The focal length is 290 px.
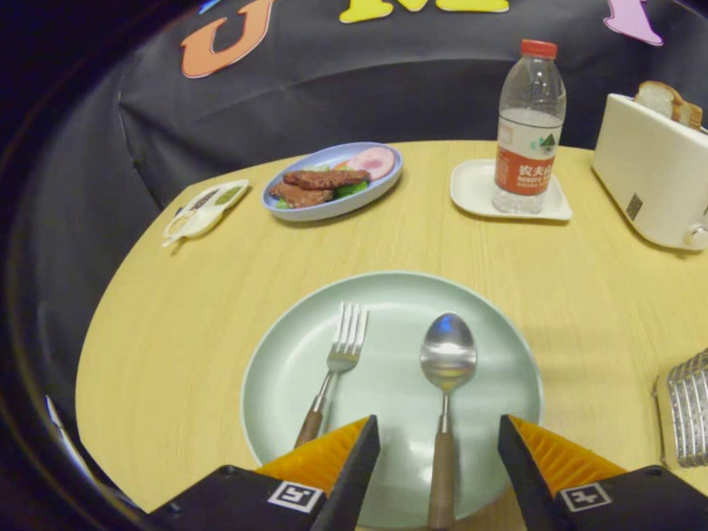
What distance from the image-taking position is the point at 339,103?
536mm

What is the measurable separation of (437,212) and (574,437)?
0.294 m

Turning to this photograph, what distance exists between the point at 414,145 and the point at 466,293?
0.397 m

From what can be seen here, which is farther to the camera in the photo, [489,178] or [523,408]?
[489,178]

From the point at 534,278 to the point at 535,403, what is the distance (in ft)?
0.454

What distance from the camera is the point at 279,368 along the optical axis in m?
0.214

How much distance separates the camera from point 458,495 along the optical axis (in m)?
0.113

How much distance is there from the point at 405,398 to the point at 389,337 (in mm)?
56

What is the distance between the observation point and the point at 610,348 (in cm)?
15.3

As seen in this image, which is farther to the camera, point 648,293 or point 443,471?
point 648,293

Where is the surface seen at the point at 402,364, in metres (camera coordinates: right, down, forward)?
(0.032, 0.081, 0.198)

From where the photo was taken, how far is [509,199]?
27.1cm

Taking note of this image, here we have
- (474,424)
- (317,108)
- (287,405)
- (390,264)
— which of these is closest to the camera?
(474,424)

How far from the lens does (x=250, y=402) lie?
0.186m

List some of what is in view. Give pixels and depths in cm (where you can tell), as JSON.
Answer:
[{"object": "small tray", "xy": [471, 189], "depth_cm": 33.8}, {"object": "bottle", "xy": [530, 126], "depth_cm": 19.3}, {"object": "fork", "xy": [333, 371], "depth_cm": 20.3}, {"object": "round wooden table", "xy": [153, 344]}, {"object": "toaster", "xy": [667, 177], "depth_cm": 13.9}, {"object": "food dish", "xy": [331, 181], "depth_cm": 36.4}]

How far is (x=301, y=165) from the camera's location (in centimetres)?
45.8

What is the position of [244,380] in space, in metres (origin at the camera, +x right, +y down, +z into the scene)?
(-0.089, 0.093, 0.195)

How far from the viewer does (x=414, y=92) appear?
484mm
